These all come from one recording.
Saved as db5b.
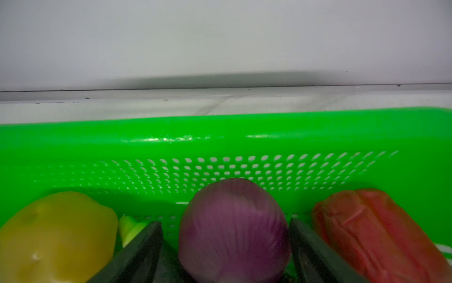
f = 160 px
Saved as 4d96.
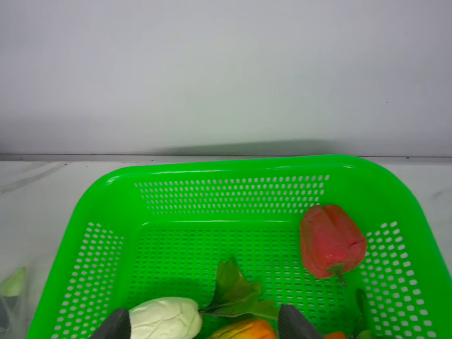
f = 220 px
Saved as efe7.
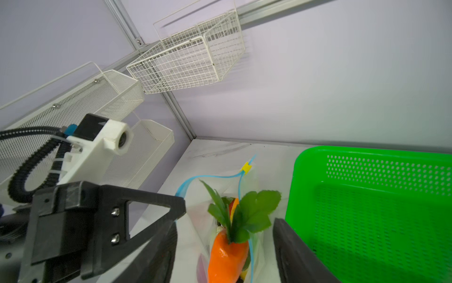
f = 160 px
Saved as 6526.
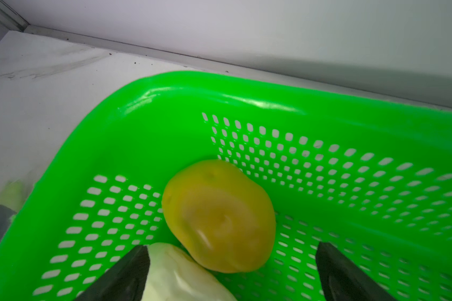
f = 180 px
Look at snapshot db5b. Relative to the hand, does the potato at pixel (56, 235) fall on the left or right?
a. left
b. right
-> a
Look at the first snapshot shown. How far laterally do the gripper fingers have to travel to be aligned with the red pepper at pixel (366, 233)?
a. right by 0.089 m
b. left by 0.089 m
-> a
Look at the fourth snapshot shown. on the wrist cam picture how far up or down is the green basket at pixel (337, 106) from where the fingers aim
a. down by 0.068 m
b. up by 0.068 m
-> b
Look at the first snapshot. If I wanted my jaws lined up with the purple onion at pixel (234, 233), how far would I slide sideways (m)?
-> Right by 0.007 m
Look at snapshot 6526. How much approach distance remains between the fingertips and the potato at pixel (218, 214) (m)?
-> 0.024 m
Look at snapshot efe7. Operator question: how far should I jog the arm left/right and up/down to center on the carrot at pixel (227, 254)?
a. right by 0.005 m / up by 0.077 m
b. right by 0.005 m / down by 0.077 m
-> b
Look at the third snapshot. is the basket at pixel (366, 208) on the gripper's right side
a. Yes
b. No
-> a
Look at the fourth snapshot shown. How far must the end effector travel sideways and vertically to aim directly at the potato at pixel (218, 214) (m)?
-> Left by 0.006 m / up by 0.001 m
